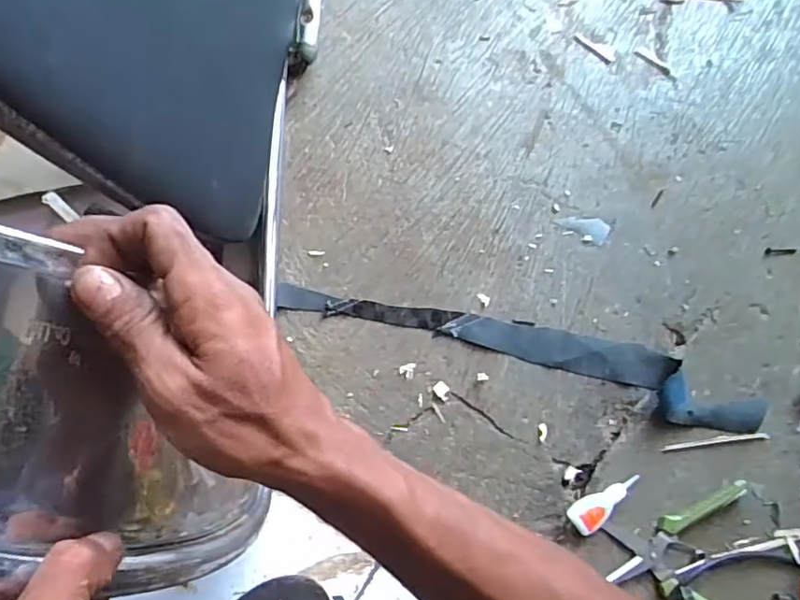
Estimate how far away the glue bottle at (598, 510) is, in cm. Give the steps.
Edges: (570, 525), (638, 476)
Physical span ≈ 8.5 cm
Apparent span = √((638 - 570)² + (525 - 476)²) = 84 px
Focal length ≈ 600 px
Distance from the camera = focal length · physical span / apparent span = 600 · 8.5 / 84 = 60.7 cm
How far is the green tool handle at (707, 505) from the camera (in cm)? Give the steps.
Edges: (657, 531), (747, 486)
Physical span ≈ 10.2 cm
Apparent span = √((747 - 657)² + (531 - 486)²) = 101 px
Distance from the camera = focal length · physical span / apparent span = 600 · 10.2 / 101 = 60.6 cm
